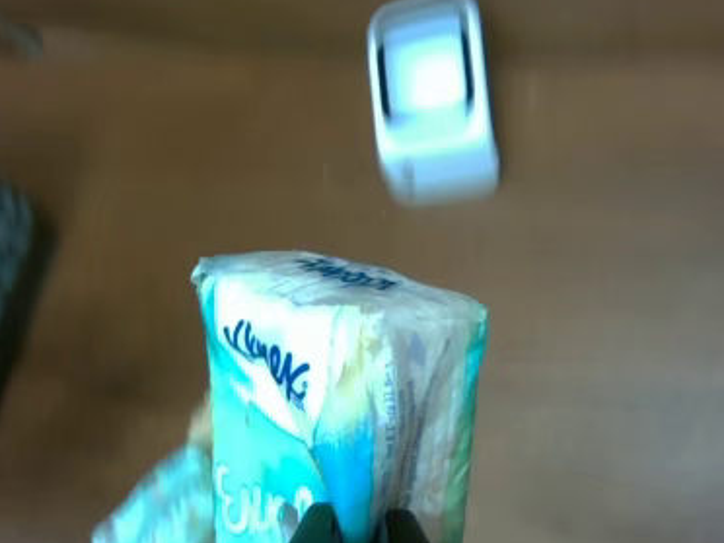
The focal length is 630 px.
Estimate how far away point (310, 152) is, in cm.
60.4
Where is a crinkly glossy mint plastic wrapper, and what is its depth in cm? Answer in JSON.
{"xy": [343, 343], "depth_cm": 9.0}
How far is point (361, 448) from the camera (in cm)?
8.9
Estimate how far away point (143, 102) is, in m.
0.717
